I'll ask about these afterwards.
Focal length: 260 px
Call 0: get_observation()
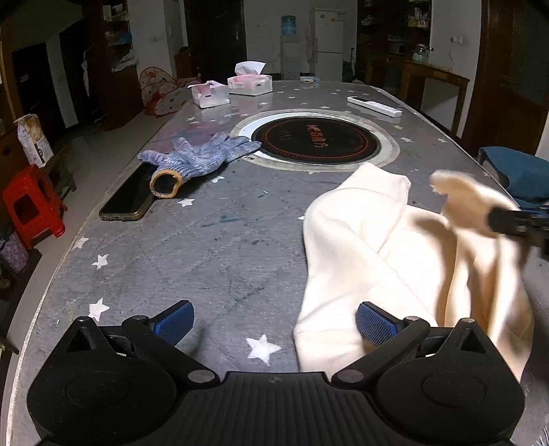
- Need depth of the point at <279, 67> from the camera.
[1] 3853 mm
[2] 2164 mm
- [1]
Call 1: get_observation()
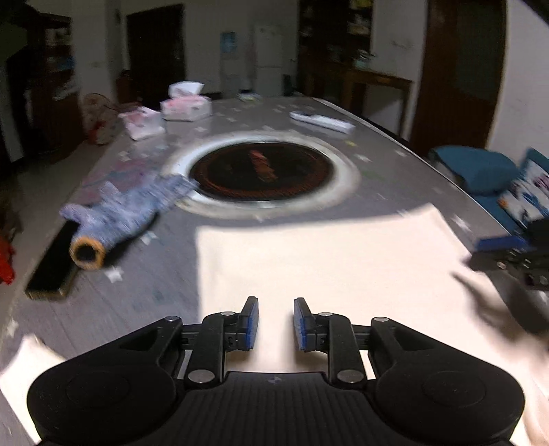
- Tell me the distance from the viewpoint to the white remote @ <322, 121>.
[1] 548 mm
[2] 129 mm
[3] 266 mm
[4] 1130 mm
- [1]
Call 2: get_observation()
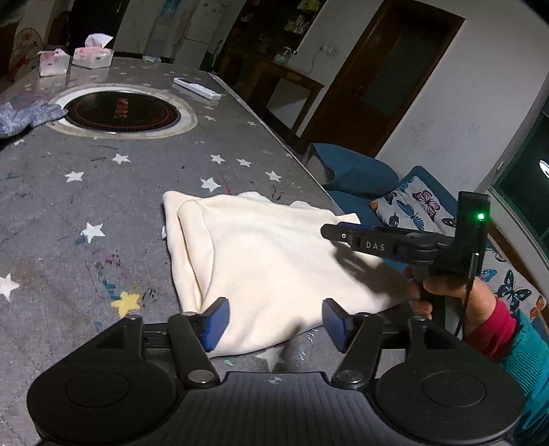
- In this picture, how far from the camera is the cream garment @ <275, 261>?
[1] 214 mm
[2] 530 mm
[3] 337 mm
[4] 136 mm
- [1]
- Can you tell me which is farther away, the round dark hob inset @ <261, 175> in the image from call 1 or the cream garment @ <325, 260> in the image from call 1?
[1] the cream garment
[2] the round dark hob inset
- [2]
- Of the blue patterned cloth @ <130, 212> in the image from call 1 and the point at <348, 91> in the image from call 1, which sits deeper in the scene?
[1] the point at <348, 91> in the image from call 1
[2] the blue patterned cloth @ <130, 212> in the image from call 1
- [1]
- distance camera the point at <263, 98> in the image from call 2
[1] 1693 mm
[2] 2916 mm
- [2]
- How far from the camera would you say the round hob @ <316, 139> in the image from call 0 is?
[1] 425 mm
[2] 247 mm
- [1]
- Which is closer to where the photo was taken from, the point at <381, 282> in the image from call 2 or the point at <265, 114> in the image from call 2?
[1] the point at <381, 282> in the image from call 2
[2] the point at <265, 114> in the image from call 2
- [1]
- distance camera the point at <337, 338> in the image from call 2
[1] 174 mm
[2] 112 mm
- [2]
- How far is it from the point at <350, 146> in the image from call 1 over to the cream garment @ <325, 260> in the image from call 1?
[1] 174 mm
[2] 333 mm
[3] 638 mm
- [2]
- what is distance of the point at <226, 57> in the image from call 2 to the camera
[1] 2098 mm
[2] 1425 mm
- [1]
